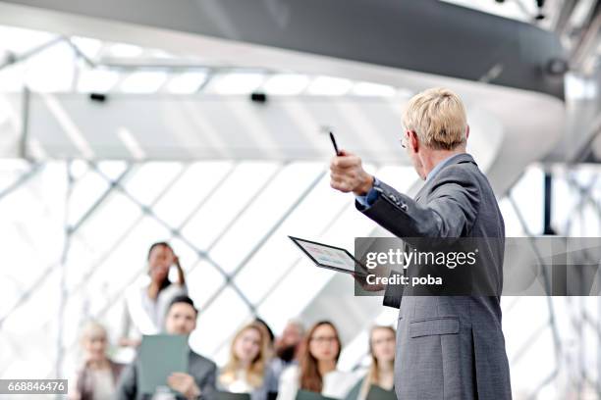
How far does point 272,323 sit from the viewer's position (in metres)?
19.5

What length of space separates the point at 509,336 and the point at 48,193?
1190 cm

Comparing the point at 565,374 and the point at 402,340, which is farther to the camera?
the point at 565,374

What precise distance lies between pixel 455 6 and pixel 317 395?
4.35 meters

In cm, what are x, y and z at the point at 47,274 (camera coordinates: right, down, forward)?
(-385, 113, 1448)

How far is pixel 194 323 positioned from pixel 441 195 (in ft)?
12.6

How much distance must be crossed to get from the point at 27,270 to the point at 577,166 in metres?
7.78

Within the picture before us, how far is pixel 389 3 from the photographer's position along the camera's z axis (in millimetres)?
8898

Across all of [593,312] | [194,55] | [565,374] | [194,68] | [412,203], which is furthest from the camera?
[194,68]

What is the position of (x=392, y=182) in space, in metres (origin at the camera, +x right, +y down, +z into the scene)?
(1.50, -0.28, 15.55)

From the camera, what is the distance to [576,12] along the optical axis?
453 inches

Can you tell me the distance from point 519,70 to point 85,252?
11.0 m

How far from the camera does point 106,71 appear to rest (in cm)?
1534

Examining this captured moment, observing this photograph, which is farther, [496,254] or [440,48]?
[440,48]

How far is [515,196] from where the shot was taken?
18.0 meters

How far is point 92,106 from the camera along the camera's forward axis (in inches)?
560

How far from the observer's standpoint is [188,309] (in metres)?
6.45

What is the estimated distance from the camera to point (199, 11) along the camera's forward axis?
8.03 metres

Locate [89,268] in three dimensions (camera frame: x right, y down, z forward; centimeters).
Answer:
(-407, 132, 1838)

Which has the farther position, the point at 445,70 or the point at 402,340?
the point at 445,70

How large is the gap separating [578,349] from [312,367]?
5589 millimetres

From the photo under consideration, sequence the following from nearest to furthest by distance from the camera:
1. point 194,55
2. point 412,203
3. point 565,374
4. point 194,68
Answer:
point 412,203 → point 194,55 → point 565,374 → point 194,68

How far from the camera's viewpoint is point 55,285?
15.1 m
